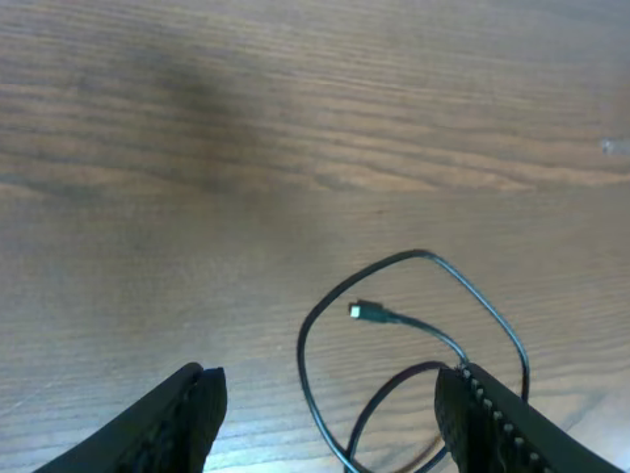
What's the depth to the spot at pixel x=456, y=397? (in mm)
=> 76
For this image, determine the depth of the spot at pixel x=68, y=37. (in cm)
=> 27.4
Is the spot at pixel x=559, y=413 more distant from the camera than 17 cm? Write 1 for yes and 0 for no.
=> 1
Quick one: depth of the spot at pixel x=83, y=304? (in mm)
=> 245
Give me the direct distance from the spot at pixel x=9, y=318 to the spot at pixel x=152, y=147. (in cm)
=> 12.5
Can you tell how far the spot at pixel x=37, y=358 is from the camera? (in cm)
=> 23.3
